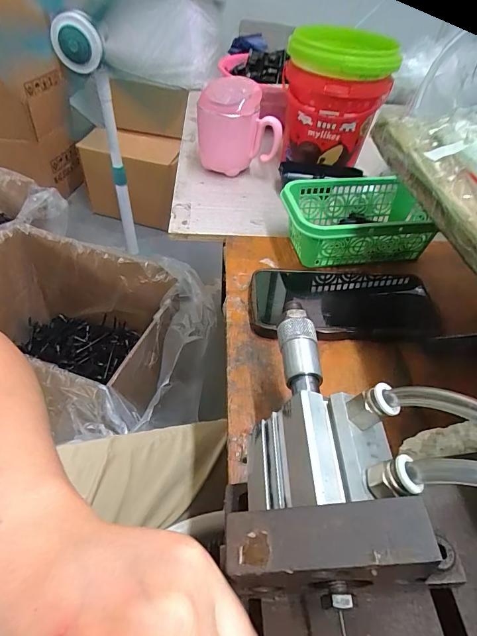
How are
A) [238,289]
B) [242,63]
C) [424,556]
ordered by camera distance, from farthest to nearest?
[242,63] → [238,289] → [424,556]

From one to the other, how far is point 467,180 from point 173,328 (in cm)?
49.9

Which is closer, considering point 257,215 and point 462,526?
point 462,526

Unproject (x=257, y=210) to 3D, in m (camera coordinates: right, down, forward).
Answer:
(0.023, -0.132, 0.456)

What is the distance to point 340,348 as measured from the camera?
0.319 metres

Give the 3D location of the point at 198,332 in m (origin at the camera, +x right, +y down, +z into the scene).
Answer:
(-0.068, 0.024, 0.631)

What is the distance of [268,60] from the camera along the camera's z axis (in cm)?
58.8

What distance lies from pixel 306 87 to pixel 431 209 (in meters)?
0.297

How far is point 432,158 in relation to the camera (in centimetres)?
25.9

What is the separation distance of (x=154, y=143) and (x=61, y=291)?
81.8 centimetres

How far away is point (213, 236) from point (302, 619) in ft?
1.137

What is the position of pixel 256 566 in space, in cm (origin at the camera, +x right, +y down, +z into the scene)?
(0.6, 8.5, 12.7)

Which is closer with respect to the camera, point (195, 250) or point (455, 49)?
point (455, 49)

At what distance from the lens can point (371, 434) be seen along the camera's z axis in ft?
0.548

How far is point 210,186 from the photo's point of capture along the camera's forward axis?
493mm

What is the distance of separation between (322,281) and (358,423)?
24.5 cm

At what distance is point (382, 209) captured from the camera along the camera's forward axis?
16.98 inches

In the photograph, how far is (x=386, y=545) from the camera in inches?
4.79

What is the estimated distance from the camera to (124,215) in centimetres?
127.2

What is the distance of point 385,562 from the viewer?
0.119m

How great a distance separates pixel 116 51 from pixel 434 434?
1.875 meters

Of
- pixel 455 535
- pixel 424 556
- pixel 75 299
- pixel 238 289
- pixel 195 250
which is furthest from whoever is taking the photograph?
pixel 195 250

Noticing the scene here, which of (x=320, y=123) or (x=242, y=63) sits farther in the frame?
(x=242, y=63)
